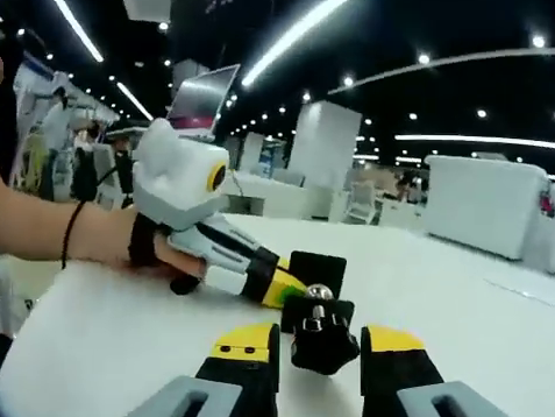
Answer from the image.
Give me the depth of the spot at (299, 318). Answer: 6.2 in
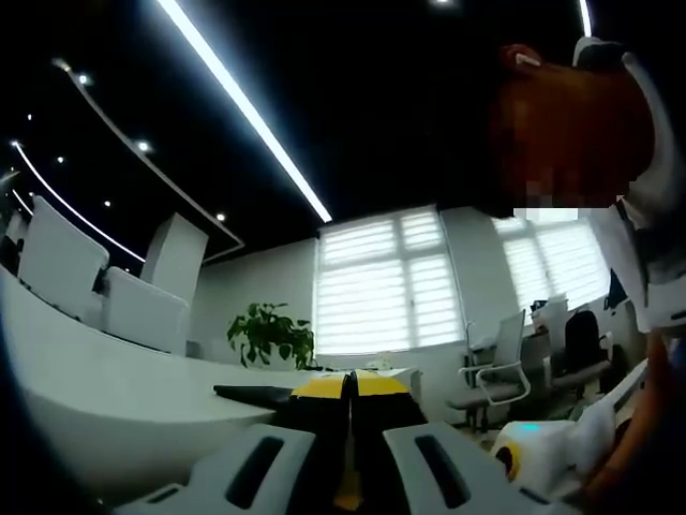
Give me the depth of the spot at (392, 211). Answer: 121.9 in
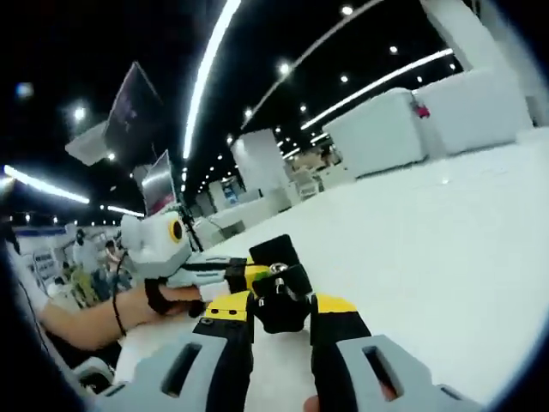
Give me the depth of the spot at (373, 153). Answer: 26.5 in
